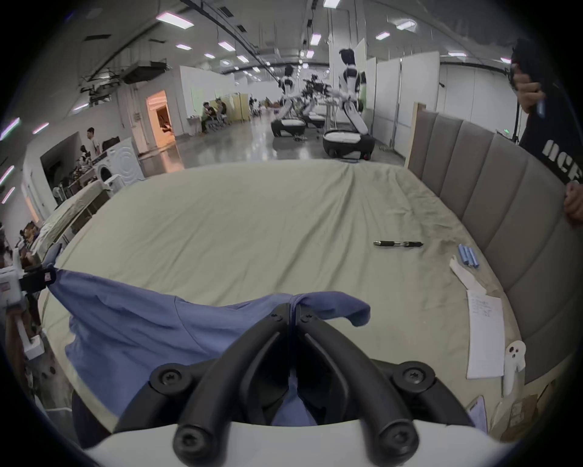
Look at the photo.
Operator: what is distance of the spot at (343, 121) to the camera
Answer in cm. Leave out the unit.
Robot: 433.4
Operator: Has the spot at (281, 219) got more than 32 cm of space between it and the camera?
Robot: yes
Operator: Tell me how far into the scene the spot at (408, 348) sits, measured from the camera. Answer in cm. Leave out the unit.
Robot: 20.5
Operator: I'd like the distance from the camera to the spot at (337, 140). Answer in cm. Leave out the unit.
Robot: 197.4
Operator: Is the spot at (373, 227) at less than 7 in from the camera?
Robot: no
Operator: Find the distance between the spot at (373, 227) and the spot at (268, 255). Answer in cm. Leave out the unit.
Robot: 28.4
